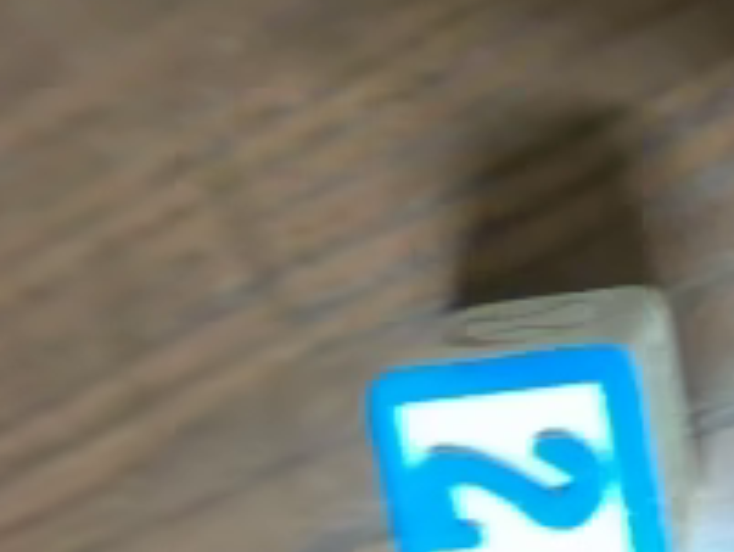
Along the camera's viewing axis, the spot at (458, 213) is 0.155 meters out.
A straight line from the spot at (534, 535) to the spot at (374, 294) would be 0.046 meters long.
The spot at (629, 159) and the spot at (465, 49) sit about 0.025 meters from each other.
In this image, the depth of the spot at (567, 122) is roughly 0.148 meters.
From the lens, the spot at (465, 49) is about 0.151 meters away.
